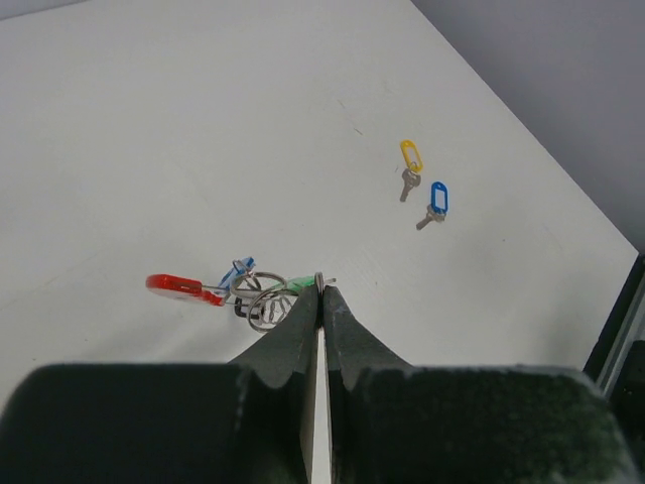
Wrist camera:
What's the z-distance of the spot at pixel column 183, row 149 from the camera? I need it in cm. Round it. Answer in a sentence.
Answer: The depth of the spot at pixel column 183, row 149 is 40 cm.
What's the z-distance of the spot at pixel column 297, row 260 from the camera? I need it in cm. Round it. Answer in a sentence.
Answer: The depth of the spot at pixel column 297, row 260 is 40 cm.
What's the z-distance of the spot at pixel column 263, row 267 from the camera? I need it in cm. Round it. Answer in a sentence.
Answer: The depth of the spot at pixel column 263, row 267 is 39 cm.
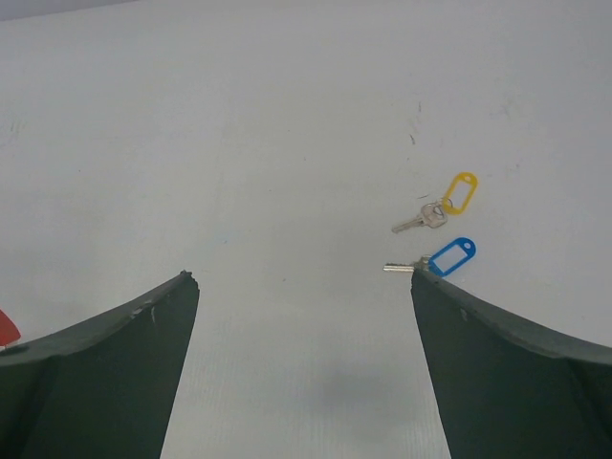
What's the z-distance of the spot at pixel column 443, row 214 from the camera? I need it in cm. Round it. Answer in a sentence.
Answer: The depth of the spot at pixel column 443, row 214 is 36 cm.
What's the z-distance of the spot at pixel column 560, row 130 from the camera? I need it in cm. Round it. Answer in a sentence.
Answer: The depth of the spot at pixel column 560, row 130 is 37 cm.
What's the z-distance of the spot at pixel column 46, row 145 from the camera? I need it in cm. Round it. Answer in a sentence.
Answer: The depth of the spot at pixel column 46, row 145 is 49 cm.
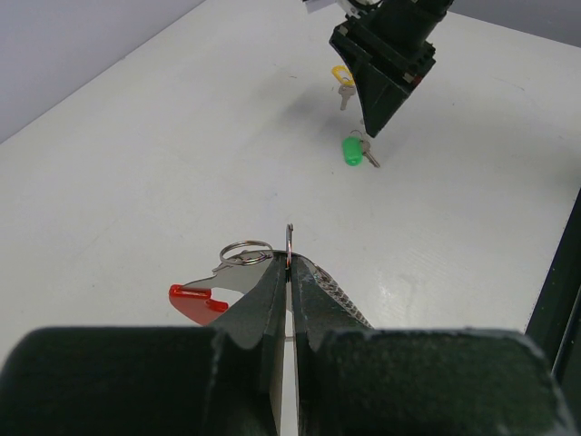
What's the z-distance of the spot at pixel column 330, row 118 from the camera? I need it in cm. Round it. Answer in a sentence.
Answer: The depth of the spot at pixel column 330, row 118 is 50 cm.
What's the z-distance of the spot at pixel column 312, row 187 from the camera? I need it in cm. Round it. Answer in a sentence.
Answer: The depth of the spot at pixel column 312, row 187 is 44 cm.
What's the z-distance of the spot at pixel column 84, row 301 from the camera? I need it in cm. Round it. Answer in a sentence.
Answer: The depth of the spot at pixel column 84, row 301 is 38 cm.
